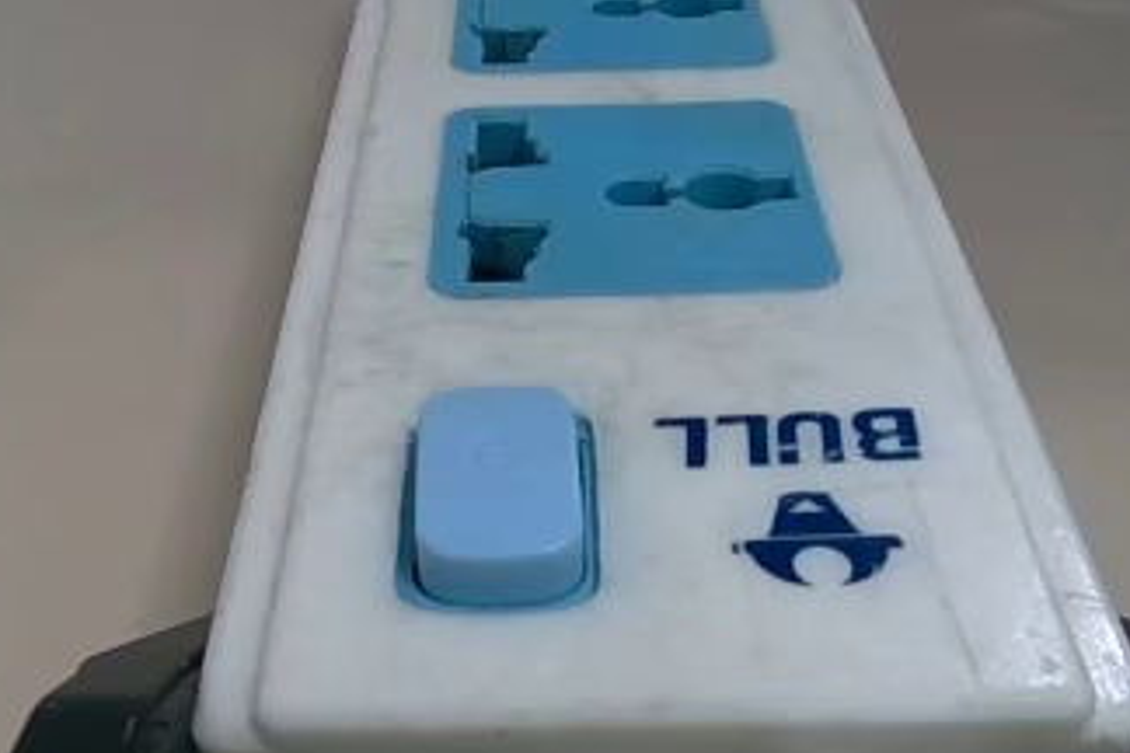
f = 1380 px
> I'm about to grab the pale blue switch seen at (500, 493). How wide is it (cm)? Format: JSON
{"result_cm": 1.2}
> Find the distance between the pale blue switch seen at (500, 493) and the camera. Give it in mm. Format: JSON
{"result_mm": 87}
